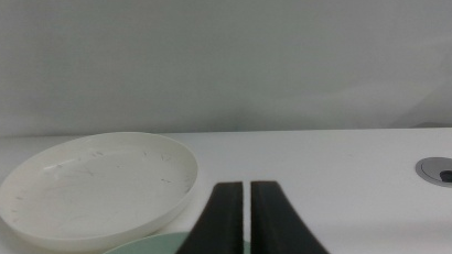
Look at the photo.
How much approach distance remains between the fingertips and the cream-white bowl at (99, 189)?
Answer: 319 mm
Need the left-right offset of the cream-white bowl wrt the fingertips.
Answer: 133 mm left
